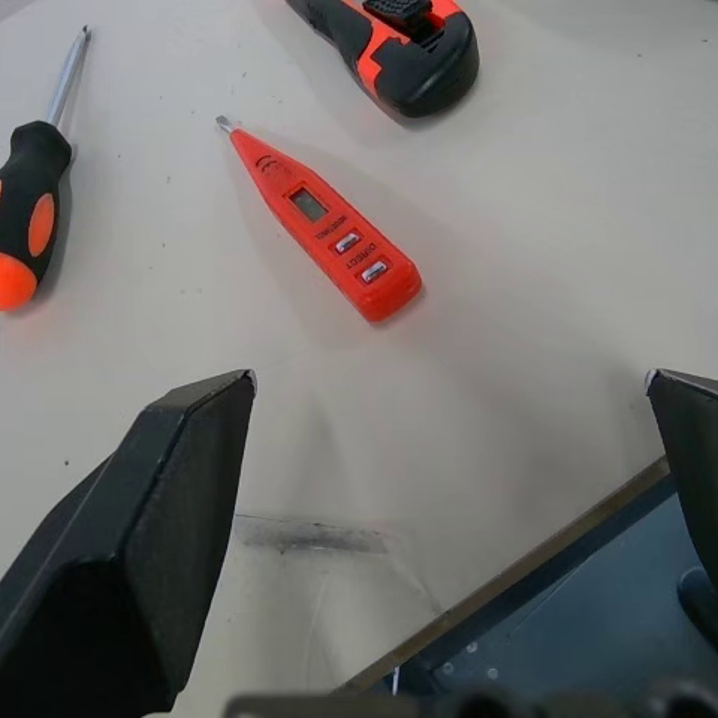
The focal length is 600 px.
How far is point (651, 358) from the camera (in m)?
0.122
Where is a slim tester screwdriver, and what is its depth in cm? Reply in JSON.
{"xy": [377, 277], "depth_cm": 14.0}
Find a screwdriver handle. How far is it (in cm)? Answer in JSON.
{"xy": [8, 240], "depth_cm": 18.0}
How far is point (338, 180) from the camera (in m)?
0.174
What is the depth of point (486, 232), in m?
0.150
